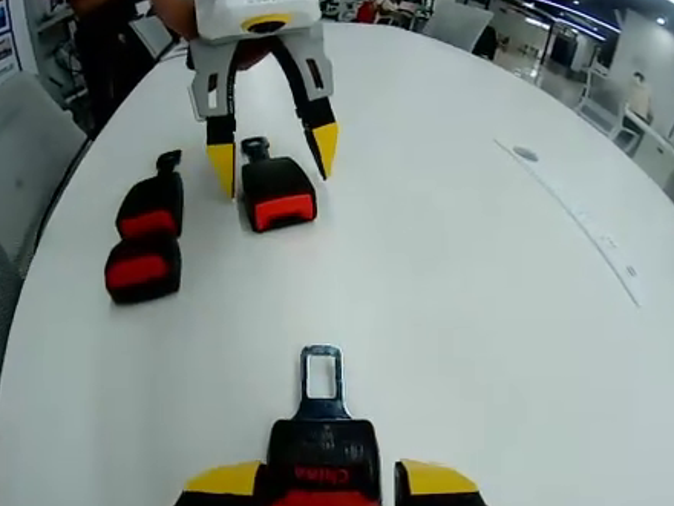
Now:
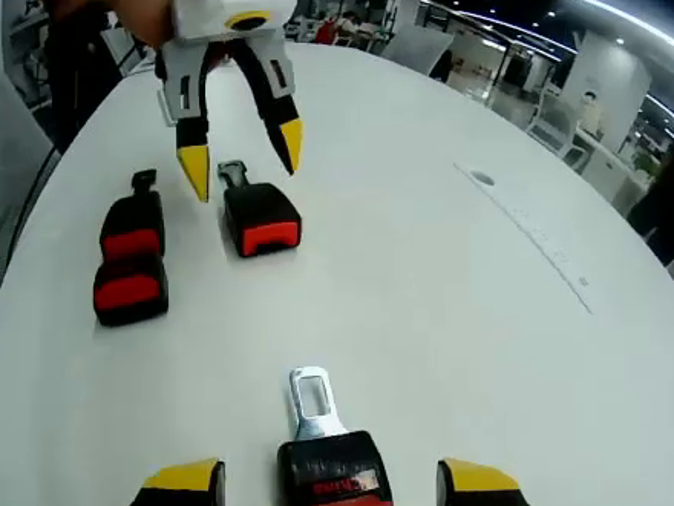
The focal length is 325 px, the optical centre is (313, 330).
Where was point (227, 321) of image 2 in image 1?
[238, 299]
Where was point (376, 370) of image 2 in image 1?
[390, 355]
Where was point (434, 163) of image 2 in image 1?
[473, 138]
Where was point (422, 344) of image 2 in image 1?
[445, 328]
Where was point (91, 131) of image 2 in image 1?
[123, 116]
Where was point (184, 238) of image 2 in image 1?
[204, 216]
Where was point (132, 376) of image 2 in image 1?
[141, 353]
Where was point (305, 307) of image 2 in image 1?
[320, 285]
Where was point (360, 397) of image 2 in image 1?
[369, 384]
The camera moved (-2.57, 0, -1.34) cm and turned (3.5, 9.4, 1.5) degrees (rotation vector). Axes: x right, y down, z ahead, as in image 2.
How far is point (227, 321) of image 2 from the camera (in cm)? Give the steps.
In image 1: (238, 299)
Lens distortion: small
Without the rotation = (238, 299) rotated by (-3.5, -9.4, -1.5) degrees = (179, 321)
Shift in x = 179 - 227 = -48 px
Pixels from centre = 179 - 313 = -134 px
Depth = (focal length · move right - pixels from centre · move ahead) / shift = (325 · (-2.57) - (-134) · (-1.34)) / (-48) = (-835.25 - 179.56) / (-48) = -1014.81 / (-48) = 21.1 cm
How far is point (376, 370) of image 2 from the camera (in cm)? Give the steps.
In image 1: (390, 355)
Lens distortion: small
Without the rotation = (390, 355) rotated by (-3.5, -9.4, -1.5) degrees = (336, 373)
Shift in x = 336 - 376 = -40 px
Pixels from centre = 336 - 313 = 23 px
Depth = (focal length · move right - pixels from centre · move ahead) / shift = (325 · (-2.57) - 23 · (-1.34)) / (-40) = (-835.25 - (-30.82)) / (-40) = -804.43 / (-40) = 20.1 cm
